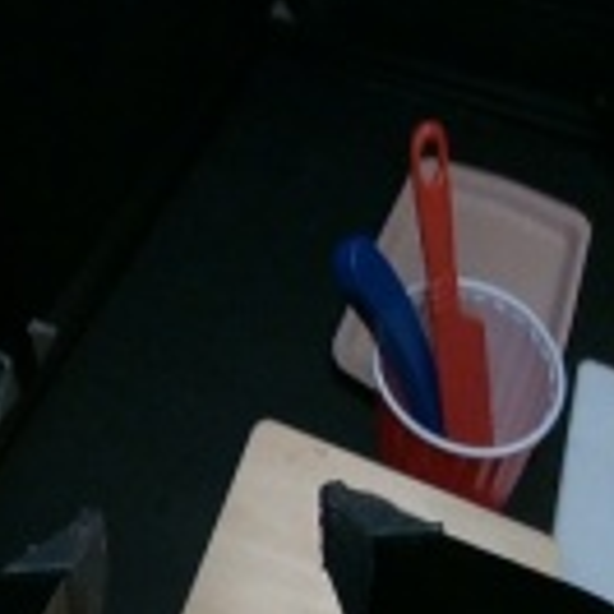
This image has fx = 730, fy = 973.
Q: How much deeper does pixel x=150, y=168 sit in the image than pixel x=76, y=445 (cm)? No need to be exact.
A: Roughly 18 cm.
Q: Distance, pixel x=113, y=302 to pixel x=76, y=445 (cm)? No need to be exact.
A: It's about 13 cm.
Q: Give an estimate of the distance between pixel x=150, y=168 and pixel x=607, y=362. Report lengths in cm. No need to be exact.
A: I get 43 cm.
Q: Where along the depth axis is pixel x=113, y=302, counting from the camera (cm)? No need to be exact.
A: Somewhere near 62 cm.
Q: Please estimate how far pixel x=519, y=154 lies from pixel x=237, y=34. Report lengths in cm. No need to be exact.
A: The distance is about 32 cm.
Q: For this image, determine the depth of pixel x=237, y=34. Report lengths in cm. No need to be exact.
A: About 83 cm.
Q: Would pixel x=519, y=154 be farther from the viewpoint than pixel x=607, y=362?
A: Yep.
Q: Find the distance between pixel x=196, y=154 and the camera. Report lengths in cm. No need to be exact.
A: Maybe 76 cm.
